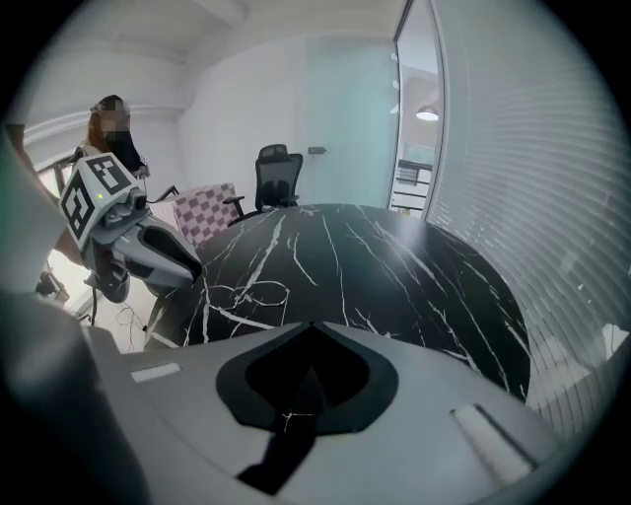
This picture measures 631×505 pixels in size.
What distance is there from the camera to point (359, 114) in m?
1.13

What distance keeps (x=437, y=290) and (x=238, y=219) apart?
145.2 cm

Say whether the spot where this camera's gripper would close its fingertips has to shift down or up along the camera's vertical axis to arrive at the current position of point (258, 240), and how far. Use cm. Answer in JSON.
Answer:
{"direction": "up", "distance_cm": 7.7}

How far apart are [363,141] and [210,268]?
5.450 feet

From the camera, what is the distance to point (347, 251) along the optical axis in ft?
1.07

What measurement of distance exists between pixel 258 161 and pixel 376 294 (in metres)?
1.64

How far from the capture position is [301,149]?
1.42 meters

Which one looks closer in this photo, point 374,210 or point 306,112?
point 374,210

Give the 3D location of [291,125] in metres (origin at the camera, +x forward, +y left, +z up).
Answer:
(1.300, 0.249, 1.310)

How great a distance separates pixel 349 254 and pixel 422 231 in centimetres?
27.9

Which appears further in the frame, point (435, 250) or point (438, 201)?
point (438, 201)

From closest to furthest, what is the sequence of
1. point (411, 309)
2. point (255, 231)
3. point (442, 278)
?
point (411, 309) < point (442, 278) < point (255, 231)

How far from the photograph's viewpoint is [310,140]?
1352mm

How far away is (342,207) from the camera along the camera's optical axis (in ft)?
1.94

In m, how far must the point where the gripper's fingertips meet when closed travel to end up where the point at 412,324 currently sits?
0.16

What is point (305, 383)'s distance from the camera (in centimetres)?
12.3

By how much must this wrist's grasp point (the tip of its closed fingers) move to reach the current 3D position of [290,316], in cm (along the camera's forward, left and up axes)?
(8.9, 2.7, -4.0)

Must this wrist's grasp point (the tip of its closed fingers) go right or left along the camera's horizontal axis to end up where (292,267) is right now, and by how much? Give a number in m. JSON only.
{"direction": "left", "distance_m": 0.037}

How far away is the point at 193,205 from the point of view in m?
0.94

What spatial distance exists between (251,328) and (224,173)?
225.5cm

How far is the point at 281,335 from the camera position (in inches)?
3.35

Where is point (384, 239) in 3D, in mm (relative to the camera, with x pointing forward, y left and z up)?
(365, -180, 26)

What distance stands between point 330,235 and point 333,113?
60.27 inches

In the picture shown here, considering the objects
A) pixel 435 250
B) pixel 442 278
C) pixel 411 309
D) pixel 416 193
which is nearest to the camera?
pixel 411 309

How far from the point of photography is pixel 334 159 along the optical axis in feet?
4.64

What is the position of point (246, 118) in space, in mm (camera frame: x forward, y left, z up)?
(1323, 798, 1536)
